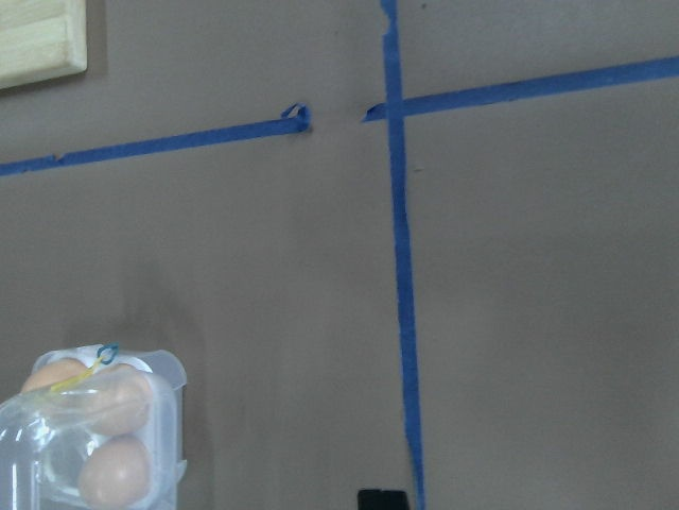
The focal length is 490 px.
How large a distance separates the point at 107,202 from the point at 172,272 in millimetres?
75

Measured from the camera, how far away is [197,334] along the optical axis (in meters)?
0.334

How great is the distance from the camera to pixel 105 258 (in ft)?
1.176

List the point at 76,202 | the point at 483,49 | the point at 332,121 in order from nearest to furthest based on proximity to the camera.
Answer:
the point at 483,49 → the point at 332,121 → the point at 76,202

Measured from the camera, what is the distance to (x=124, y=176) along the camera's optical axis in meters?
0.352

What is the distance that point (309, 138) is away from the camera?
1.006 feet

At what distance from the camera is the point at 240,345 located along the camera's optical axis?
324 mm

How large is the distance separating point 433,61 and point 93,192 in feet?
0.842

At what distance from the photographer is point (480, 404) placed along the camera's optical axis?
276 millimetres

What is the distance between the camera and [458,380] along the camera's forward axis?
0.279 meters

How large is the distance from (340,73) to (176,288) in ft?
0.589

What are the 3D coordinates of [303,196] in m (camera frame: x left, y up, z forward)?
(0.023, 0.036, 0.308)

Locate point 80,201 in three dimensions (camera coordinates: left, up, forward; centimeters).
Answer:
(19.4, 3.9, 36.5)

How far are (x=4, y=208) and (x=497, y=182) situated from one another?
37.4cm

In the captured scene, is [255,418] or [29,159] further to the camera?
[29,159]

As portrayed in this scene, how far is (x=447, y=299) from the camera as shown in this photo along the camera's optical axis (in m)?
0.281

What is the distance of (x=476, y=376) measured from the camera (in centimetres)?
27.6

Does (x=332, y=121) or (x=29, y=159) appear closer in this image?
(x=332, y=121)

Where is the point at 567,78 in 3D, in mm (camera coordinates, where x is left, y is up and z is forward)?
(-120, 93, 260)

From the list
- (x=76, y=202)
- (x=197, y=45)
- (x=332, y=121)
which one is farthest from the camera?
(x=76, y=202)

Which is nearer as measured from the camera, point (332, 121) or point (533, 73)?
point (533, 73)

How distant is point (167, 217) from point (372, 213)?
14.8 cm

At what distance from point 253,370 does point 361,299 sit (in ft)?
0.289
